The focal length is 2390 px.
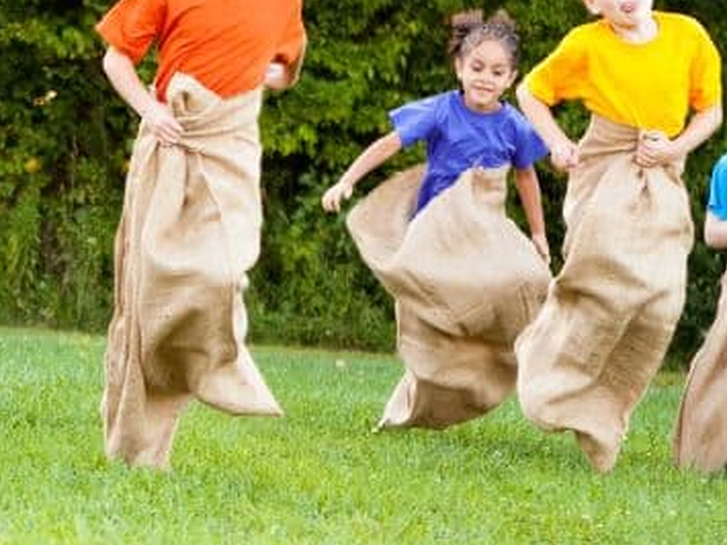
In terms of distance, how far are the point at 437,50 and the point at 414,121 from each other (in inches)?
397

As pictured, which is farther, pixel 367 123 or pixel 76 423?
pixel 367 123

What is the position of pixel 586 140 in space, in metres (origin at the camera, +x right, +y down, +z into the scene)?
(0.93, -0.55, 10.02)

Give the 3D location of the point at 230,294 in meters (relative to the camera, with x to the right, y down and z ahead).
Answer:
(-0.45, 0.07, 8.15)

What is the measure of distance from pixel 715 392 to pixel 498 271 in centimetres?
118

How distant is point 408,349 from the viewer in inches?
430

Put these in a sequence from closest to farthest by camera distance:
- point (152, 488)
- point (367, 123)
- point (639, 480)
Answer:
point (152, 488) → point (639, 480) → point (367, 123)

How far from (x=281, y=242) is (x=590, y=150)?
36.1 feet

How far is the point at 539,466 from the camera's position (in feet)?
32.2

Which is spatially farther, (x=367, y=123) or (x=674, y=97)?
(x=367, y=123)

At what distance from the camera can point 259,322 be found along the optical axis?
20.6 metres

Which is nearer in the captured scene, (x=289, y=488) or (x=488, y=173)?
(x=289, y=488)

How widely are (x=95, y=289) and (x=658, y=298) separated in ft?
37.8

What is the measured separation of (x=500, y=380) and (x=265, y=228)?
9923mm

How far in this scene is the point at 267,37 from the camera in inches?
334

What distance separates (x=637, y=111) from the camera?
9.84 metres

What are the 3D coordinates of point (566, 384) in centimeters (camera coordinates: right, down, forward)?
(82, 45, 973)

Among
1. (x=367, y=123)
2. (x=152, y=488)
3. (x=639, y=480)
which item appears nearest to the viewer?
(x=152, y=488)

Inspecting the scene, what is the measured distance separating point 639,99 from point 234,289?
242 cm

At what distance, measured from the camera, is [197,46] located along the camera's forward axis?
8.37 meters

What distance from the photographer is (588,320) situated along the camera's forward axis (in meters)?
9.75

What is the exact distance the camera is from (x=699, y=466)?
10.3m

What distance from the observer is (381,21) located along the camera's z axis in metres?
21.1
